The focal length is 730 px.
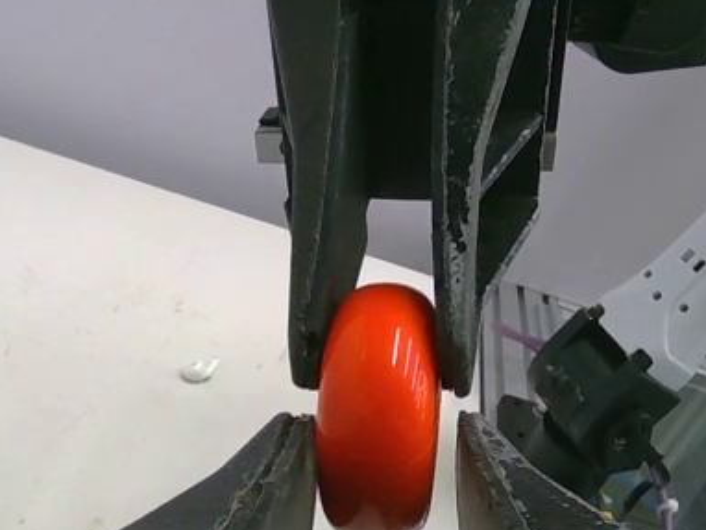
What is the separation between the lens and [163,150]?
0.776 m

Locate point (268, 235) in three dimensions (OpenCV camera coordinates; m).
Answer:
(-0.083, -0.028, 0.730)

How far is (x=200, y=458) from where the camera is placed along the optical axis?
464 millimetres

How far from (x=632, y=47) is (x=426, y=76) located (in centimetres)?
12.0

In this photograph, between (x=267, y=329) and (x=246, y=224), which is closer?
(x=267, y=329)

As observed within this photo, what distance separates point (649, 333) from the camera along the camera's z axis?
0.432 metres

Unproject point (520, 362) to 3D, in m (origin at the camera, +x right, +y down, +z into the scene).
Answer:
(0.156, 0.091, 0.664)

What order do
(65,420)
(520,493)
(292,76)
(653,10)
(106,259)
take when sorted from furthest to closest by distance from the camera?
(106,259) → (65,420) → (653,10) → (292,76) → (520,493)

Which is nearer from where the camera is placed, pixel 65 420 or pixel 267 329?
pixel 65 420

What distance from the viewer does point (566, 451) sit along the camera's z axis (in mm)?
473

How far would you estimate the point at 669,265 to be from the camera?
440 mm

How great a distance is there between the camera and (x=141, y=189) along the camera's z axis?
2.417 feet

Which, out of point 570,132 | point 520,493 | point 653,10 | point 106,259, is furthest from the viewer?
point 570,132

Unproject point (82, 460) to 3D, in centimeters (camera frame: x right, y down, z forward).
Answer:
(-16.6, 12.0, 43.9)

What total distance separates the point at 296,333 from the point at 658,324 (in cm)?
36.0

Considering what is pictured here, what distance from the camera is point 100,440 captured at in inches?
17.97

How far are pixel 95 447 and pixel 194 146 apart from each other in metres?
0.397

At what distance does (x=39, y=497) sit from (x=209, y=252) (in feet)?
1.002

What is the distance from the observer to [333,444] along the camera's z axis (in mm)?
123

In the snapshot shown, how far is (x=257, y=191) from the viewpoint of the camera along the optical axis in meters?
0.784

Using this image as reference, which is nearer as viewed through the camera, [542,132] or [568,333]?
[542,132]

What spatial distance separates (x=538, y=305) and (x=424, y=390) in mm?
679

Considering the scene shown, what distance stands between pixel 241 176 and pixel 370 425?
680 mm
